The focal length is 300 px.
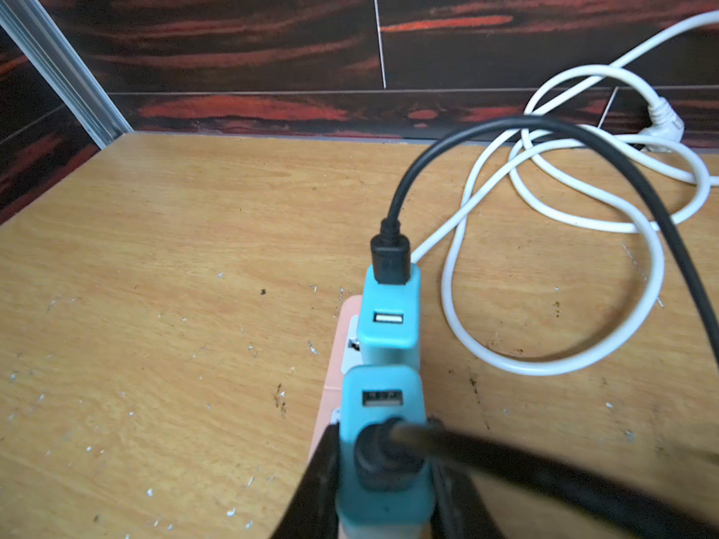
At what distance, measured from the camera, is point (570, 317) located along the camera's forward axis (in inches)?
7.37

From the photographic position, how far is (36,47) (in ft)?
1.343

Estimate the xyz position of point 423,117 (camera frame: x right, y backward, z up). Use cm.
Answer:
(7.4, -33.7, 16.1)

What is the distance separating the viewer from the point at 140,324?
9.74 inches

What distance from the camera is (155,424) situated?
7.73 inches

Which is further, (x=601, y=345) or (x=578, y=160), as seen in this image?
(x=578, y=160)

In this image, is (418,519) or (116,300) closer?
(418,519)

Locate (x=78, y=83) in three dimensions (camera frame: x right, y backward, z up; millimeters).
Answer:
(-392, -441, 244)

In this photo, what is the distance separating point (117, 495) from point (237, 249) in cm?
17.2

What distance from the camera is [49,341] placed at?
0.253 meters

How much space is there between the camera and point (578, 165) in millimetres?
266

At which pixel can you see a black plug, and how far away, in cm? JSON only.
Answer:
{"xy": [382, 460], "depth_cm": 6.7}

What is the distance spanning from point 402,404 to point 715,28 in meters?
0.369

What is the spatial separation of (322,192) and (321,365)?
17.4 cm

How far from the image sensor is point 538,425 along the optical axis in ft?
0.515

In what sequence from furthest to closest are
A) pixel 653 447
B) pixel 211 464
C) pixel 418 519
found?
1. pixel 211 464
2. pixel 653 447
3. pixel 418 519

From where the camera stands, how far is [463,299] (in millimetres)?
207

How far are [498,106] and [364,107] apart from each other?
0.147 metres
